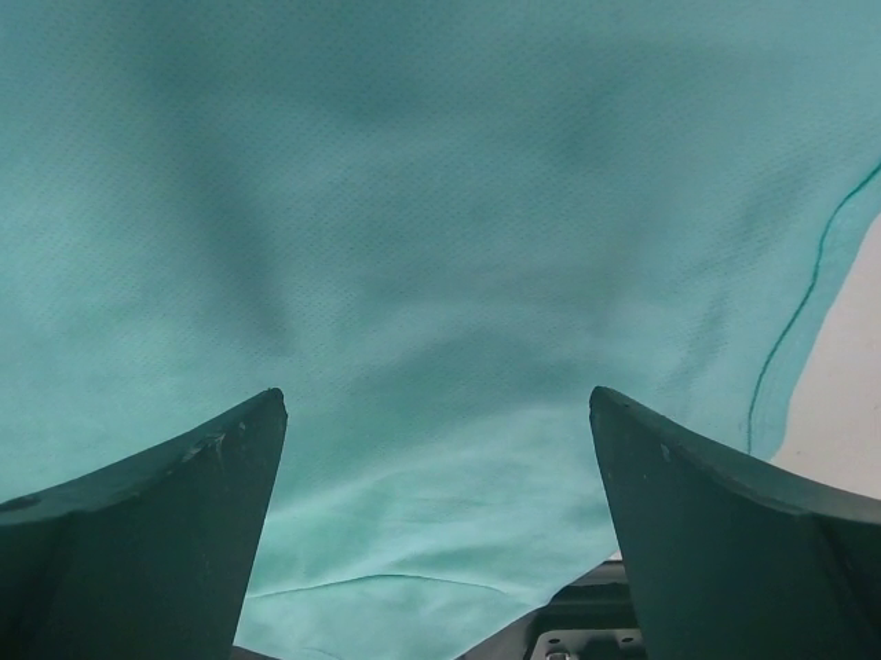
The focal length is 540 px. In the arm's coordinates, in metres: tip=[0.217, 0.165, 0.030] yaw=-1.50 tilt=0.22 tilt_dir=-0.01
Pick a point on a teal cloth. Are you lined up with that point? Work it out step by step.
Teal cloth: at (430, 219)
Spot straight below the gripper: (436, 361)
Gap right in the image ≈ -0.001 m
Gap up in the image ≈ 0.047 m
Image right, in the arm's axes = (cos(yaw), sin(yaw)) = (cos(-1.50), sin(-1.50)) = (0.071, -0.997)
Image up, in the arm's axes = (-sin(yaw), cos(yaw)) = (0.997, 0.071)
Move = gap right × image right + gap up × image up = -0.001 × (0.071, -0.997) + 0.047 × (0.997, 0.071) = (0.047, 0.004) m
Target = tip + move = (0.217, 0.165) + (0.047, 0.004) = (0.264, 0.169) m
Distance to move = √(0.047² + 0.004²) = 0.047 m
Lined up (within 0.02 m)? 0.047 ≥ 0.02, so no
